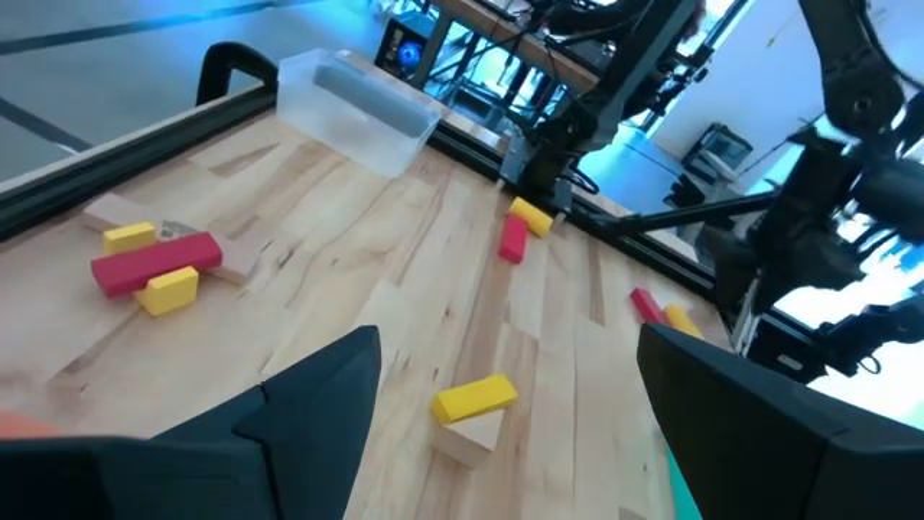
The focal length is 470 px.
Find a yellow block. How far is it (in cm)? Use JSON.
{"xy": [482, 396], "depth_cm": 38.3}
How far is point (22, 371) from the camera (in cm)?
26.2
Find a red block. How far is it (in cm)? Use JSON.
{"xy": [123, 272], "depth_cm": 30.7}
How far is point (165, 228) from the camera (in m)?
0.362
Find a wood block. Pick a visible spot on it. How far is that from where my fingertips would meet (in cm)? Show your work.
Where the fingertips would meet: at (510, 346), depth ≈ 11.0 cm
Wood block: at (464, 439), depth ≈ 33.3 cm
Forward = object depth − fingertip depth = 33.3 − 11.0 = 22.3 cm
Right of the fingertips ≈ -1.2 cm
Down from the fingertips ≈ 10.6 cm
Distance = √(forward² + right² + down²) = √(22.3² + (-1.2)² + 10.6²) = 24.7 cm
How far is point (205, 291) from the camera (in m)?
0.354
